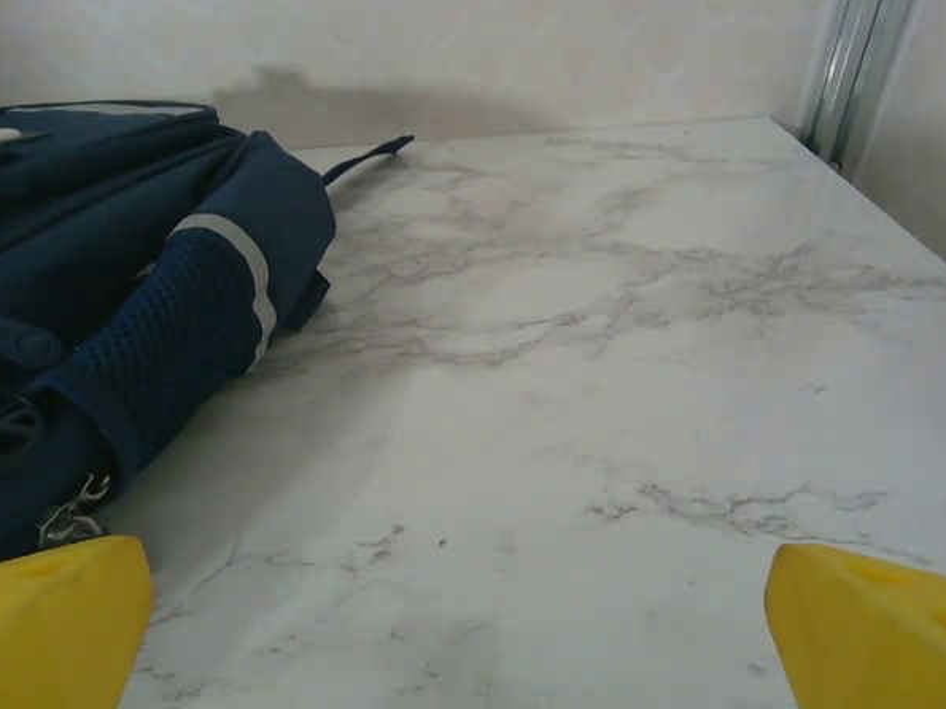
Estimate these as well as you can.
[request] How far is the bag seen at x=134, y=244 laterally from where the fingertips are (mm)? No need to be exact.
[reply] 119 left
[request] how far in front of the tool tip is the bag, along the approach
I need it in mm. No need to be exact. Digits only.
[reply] 148
